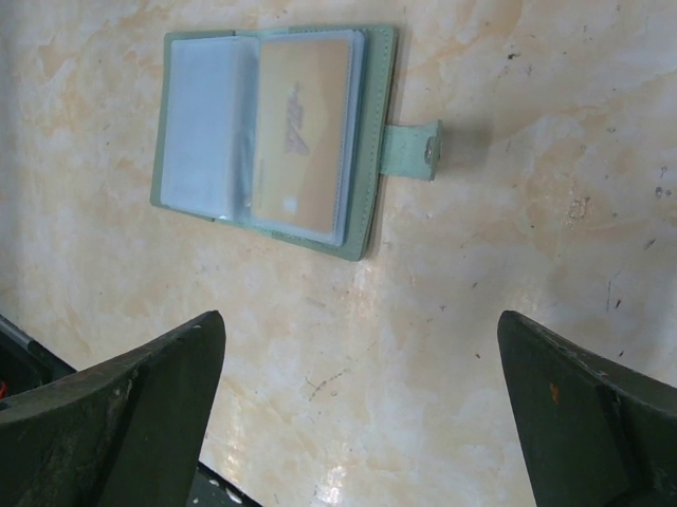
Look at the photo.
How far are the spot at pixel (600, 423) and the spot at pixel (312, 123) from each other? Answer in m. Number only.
0.17
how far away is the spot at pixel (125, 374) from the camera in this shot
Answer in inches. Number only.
4
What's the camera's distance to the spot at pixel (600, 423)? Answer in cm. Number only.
8
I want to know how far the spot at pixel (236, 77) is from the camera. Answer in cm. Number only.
24
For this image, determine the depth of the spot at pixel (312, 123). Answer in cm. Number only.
21
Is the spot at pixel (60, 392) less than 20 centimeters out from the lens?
yes
